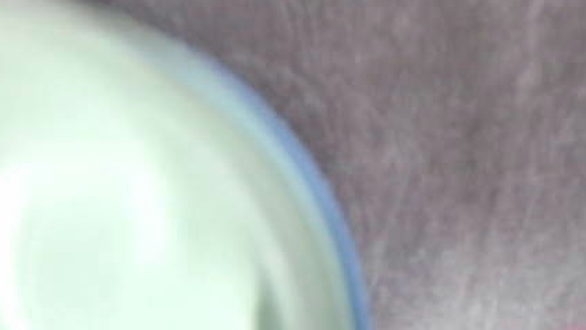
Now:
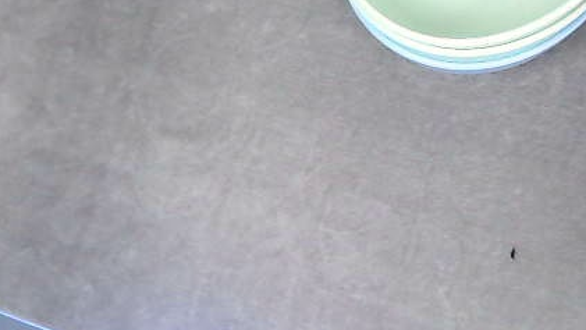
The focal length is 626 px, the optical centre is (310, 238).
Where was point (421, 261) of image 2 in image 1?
out of view
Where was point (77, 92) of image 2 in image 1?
out of view
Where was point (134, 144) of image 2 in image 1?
out of view
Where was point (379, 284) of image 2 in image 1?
out of view
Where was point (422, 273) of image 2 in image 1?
out of view
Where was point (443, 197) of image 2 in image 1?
out of view
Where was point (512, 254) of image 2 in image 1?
out of view
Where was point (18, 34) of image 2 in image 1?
out of view
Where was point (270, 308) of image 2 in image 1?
out of view
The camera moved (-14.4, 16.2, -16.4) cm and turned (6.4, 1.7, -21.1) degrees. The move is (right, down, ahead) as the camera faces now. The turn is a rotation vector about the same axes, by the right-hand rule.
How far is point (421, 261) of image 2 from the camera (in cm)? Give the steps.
In image 1: out of view, so can't triangulate
Estimated depth: about 34.9 cm
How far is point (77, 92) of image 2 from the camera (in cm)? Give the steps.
In image 1: out of view, so can't triangulate
Estimated depth: about 40.9 cm
